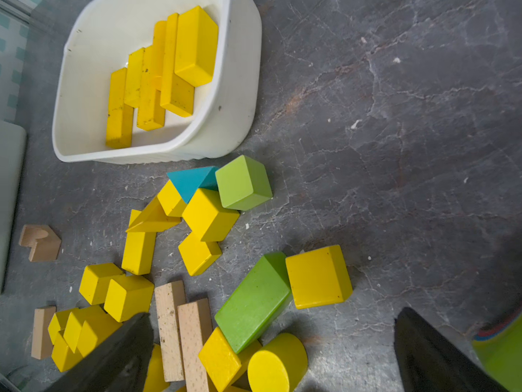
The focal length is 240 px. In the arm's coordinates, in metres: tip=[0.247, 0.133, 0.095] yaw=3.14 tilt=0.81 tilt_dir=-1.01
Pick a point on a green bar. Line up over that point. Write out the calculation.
Green bar: at (253, 301)
Where the gripper would land: (318, 302)
Offset right in the picture ~ -0.045 m
Offset up in the picture ~ -0.004 m
Picture right, in the arm's axes = (cos(yaw), sin(yaw)) = (cos(3.14), sin(3.14)) = (-1.000, 0.002)
Picture up, in the arm's axes = (-sin(yaw), cos(yaw)) = (-0.002, -1.000)
Move = offset right * picture right + offset up * picture up = -0.045 * (-1.000, 0.002) + (-0.004) * (-0.002, -1.000) = (0.045, 0.004) m
New position = tip + move = (0.247, 0.133) + (0.045, 0.004) = (0.292, 0.137) m
Length of the move = sqrt(0.045**2 + 0.004**2) = 0.045 m
Lined up before the move (within 0.02 m)? 0.045 >= 0.02, so no
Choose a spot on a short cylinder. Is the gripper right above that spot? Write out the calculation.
Short cylinder: at (276, 370)
Where the gripper would land: (318, 302)
Offset right in the picture ~ -0.028 m
Offset up in the picture ~ -0.040 m
Picture right, in the arm's axes = (cos(yaw), sin(yaw)) = (cos(3.14), sin(3.14)) = (-1.000, 0.002)
Picture up, in the arm's axes = (-sin(yaw), cos(yaw)) = (-0.002, -1.000)
Move = offset right * picture right + offset up * picture up = -0.028 * (-1.000, 0.002) + (-0.040) * (-0.002, -1.000) = (0.028, 0.040) m
New position = tip + move = (0.247, 0.133) + (0.028, 0.040) = (0.275, 0.173) m
Length of the move = sqrt(0.028**2 + 0.040**2) = 0.049 m
Lined up (within 0.02 m)? 0.049 >= 0.02, so no
